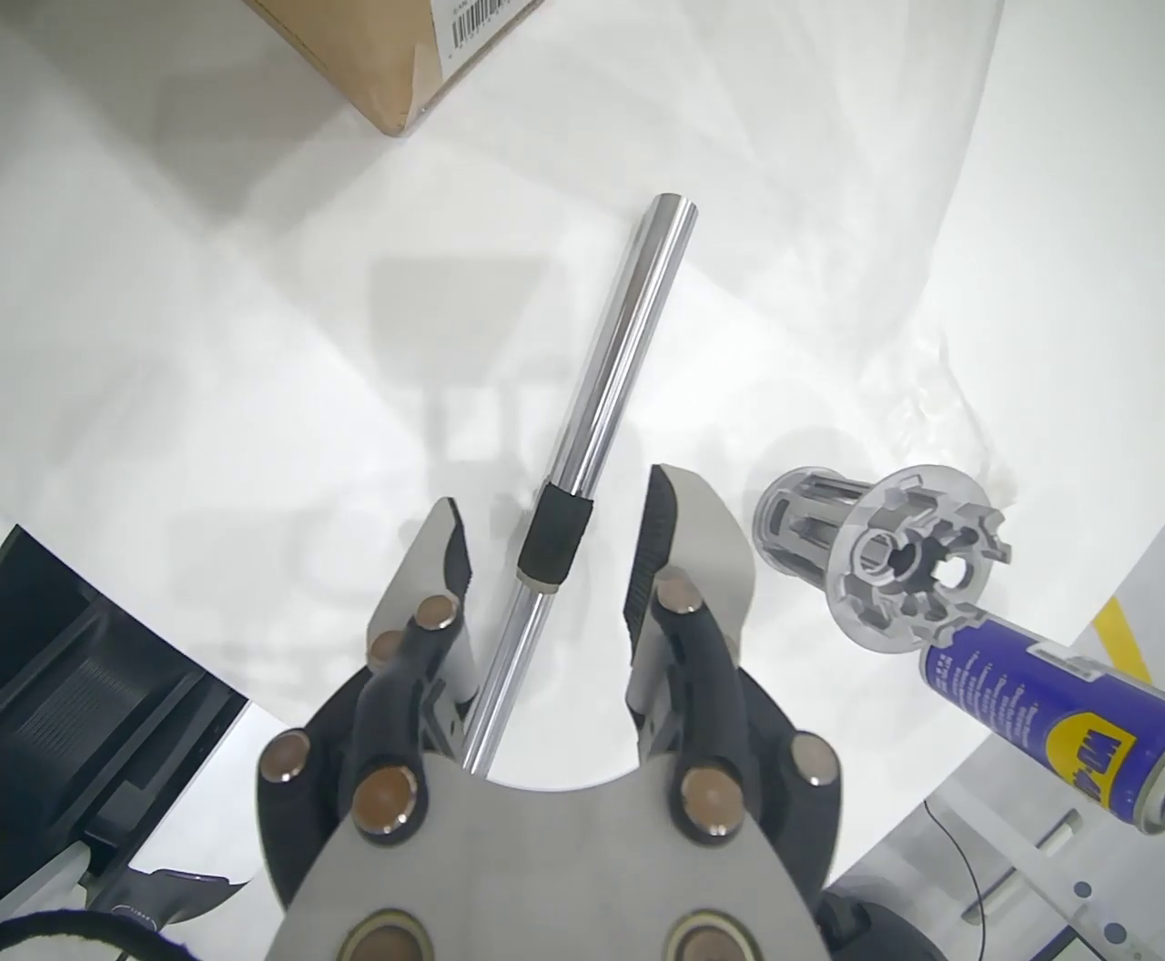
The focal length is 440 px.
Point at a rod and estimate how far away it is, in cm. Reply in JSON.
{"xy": [618, 366], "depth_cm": 15.2}
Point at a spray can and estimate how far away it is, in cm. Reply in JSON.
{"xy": [1038, 718], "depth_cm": 14.8}
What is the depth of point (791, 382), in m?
0.167
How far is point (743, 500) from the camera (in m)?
0.175
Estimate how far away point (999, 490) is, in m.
0.186
